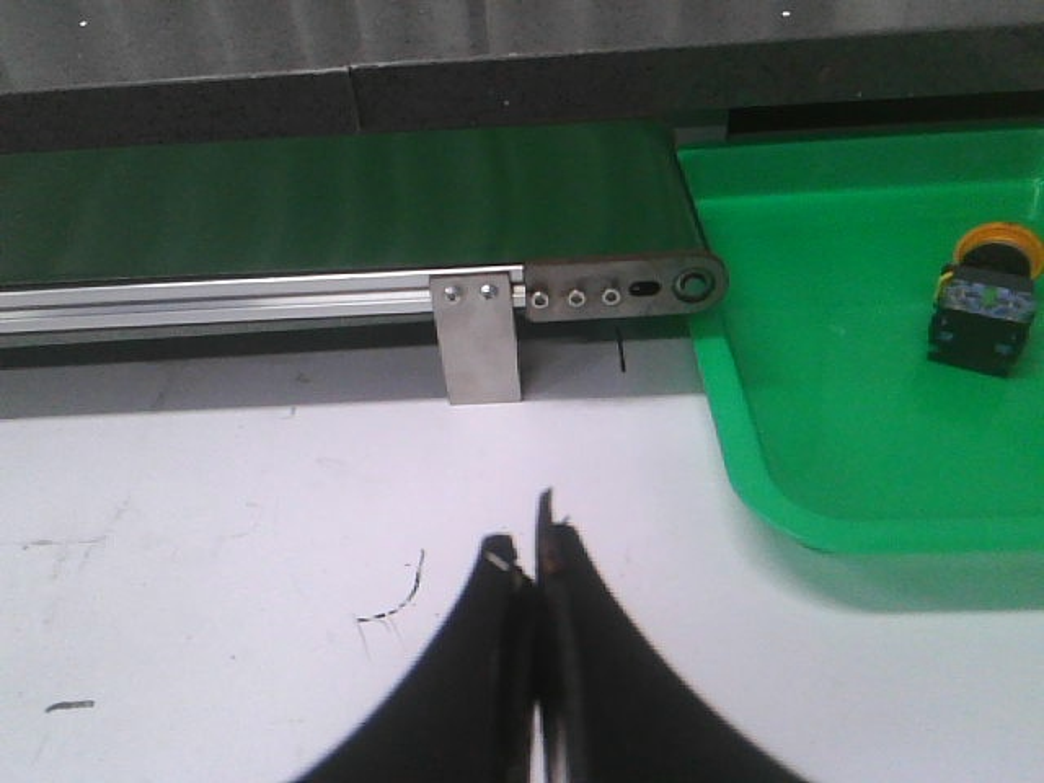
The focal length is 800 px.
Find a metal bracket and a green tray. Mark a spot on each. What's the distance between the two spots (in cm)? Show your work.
Metal bracket: at (473, 309), depth ≈ 33.4 cm
Green tray: at (868, 447), depth ≈ 32.6 cm
Offset across the image ≈ 17.0 cm
Depth offset = 33.4 − 32.6 = 0.8 cm
Distance = √(offset across the image² + depth offset²) = √(17.0² + 0.8²) = 17.0 cm
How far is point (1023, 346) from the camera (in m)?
0.37
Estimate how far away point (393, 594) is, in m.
0.29
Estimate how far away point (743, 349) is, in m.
0.38
